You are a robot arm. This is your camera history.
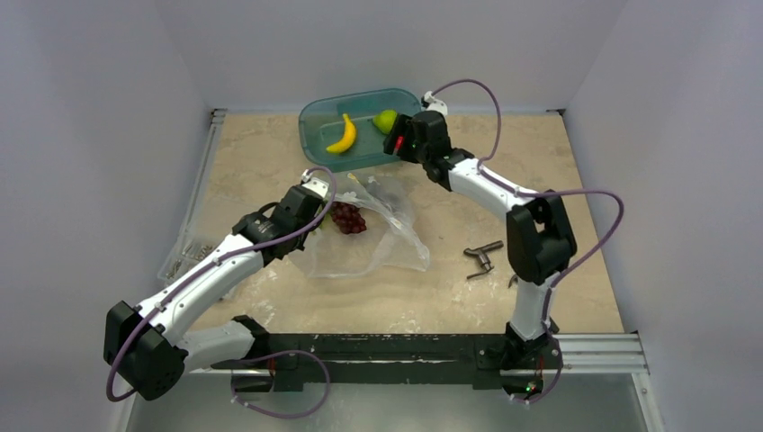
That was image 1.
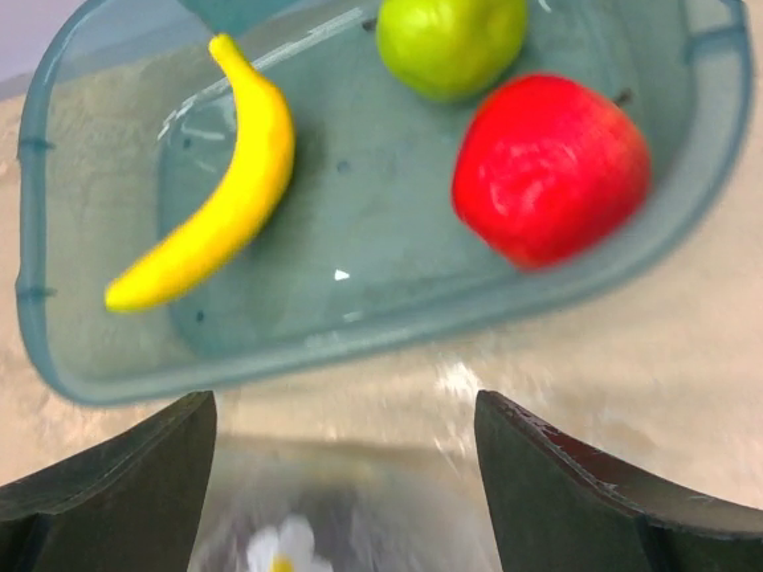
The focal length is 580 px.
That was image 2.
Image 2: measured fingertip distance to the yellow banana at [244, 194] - 20.0 cm
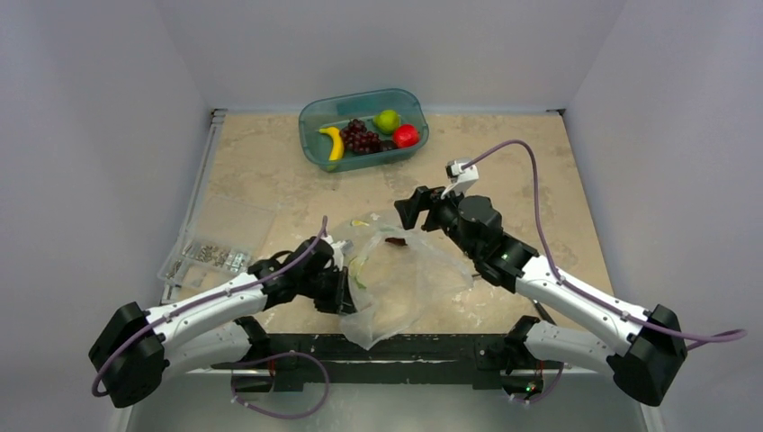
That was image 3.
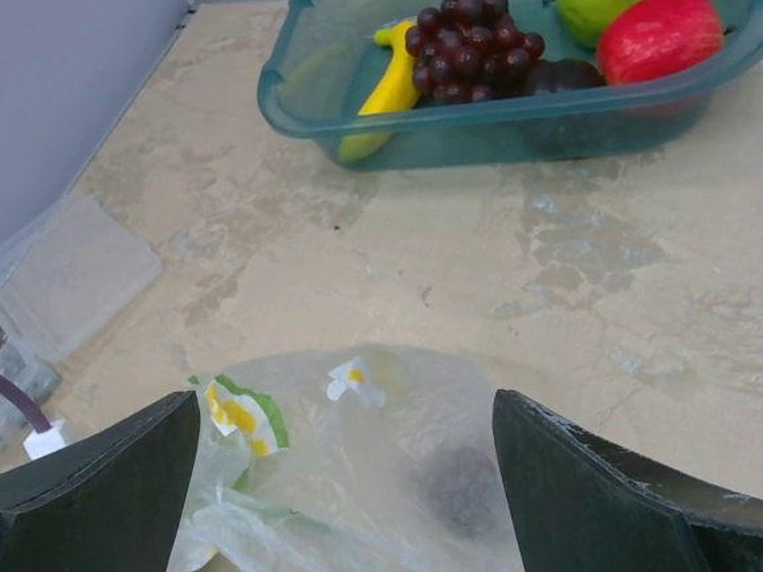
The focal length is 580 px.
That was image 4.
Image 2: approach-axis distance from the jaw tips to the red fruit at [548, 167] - 9.8 cm
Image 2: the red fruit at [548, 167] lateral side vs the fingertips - right
